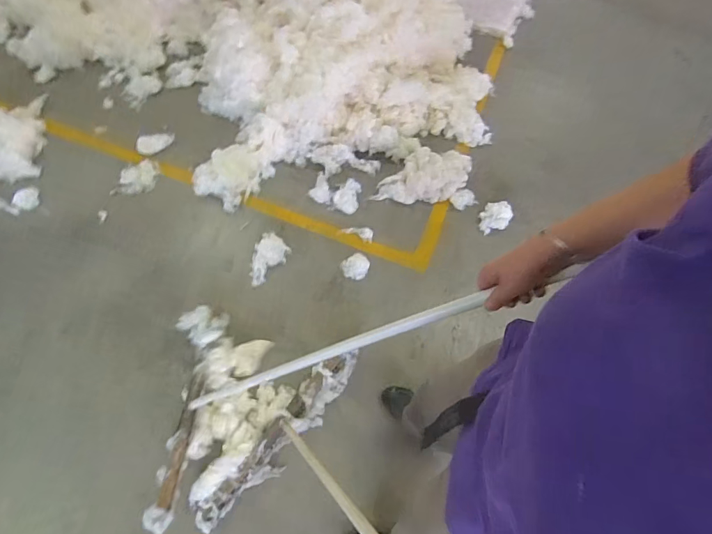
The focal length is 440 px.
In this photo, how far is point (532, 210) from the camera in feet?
5.374

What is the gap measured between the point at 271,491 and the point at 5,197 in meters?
1.365

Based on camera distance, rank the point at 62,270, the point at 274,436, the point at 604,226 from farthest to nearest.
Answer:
the point at 62,270, the point at 274,436, the point at 604,226

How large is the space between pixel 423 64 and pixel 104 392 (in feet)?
5.386

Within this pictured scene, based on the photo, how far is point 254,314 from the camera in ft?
4.606

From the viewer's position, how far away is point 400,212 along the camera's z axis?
5.183 feet

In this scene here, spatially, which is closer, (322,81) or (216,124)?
(322,81)

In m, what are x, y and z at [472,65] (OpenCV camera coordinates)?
(0.501, -0.863, 1.891)

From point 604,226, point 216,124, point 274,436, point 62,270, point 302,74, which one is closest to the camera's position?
point 604,226

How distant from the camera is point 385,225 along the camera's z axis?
62.26 inches

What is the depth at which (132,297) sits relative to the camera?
4.549ft

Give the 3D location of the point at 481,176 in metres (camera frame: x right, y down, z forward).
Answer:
(0.494, -0.357, 1.742)

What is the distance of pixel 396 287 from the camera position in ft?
4.806

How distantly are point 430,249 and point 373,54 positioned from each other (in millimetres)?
751

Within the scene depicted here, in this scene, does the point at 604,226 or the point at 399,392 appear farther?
the point at 399,392

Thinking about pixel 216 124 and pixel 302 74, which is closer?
pixel 302 74

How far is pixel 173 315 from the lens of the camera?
54.37 inches

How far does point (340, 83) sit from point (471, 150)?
0.569 meters

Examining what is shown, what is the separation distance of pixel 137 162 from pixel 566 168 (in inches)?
62.74

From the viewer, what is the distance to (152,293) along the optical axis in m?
1.391

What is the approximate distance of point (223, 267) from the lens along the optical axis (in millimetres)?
1431

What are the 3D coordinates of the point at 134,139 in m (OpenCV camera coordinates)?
(-0.842, -0.483, 1.672)

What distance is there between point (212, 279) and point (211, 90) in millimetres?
821
